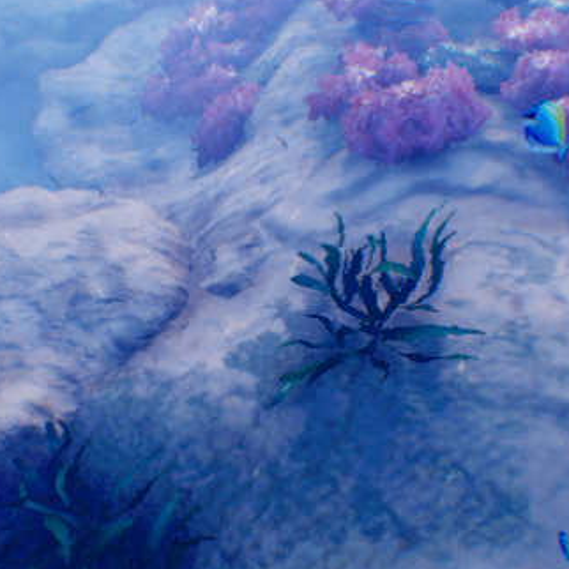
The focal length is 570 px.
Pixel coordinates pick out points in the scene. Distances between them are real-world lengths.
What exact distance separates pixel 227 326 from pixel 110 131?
7.63 meters

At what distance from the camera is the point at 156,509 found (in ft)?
15.3

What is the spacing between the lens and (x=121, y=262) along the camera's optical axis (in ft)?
21.8

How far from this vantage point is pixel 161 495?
15.6 feet

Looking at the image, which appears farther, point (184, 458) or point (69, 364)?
point (69, 364)

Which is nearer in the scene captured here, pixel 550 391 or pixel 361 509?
pixel 361 509

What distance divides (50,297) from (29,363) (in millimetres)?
827

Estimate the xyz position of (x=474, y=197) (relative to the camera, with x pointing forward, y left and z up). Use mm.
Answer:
(6357, -1966, 902)

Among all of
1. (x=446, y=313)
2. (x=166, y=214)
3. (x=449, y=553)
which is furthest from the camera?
(x=166, y=214)

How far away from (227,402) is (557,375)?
277 centimetres

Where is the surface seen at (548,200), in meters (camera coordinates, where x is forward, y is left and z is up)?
(6.21, -2.64, 0.83)

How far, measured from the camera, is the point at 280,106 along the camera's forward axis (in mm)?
9100

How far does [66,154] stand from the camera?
11379 mm

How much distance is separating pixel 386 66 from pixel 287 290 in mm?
4076

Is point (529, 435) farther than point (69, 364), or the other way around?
point (69, 364)

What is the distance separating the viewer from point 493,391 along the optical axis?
4.68 meters

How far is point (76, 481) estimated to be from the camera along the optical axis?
15.0 ft

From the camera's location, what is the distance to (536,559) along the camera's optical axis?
3.76 metres

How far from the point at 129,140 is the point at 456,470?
990cm

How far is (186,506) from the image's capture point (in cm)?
464

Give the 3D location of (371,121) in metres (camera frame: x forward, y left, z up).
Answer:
(7.07, -1.00, 1.93)

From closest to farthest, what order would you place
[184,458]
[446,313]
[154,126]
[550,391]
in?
[550,391], [184,458], [446,313], [154,126]

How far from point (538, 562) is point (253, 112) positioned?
7589 millimetres
